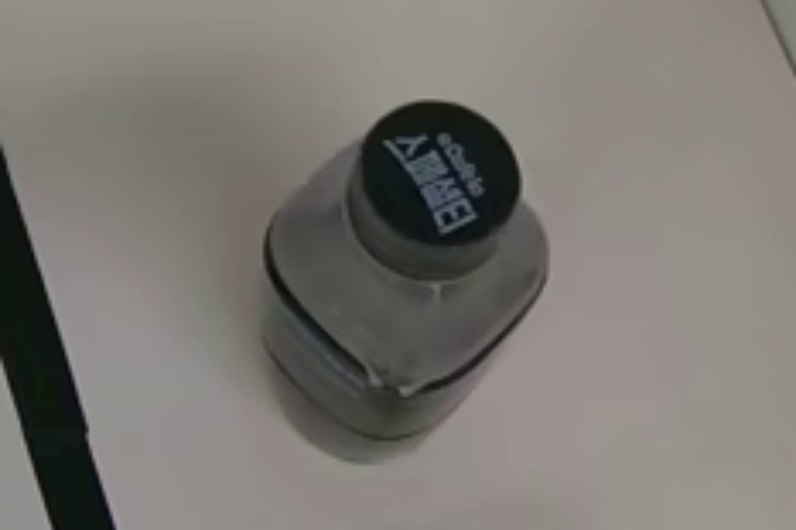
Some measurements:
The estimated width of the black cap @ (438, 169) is 3.7 centimeters.
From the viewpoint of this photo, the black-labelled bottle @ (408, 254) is 31.3 centimeters away.
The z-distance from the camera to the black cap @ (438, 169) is 31.5 centimeters.
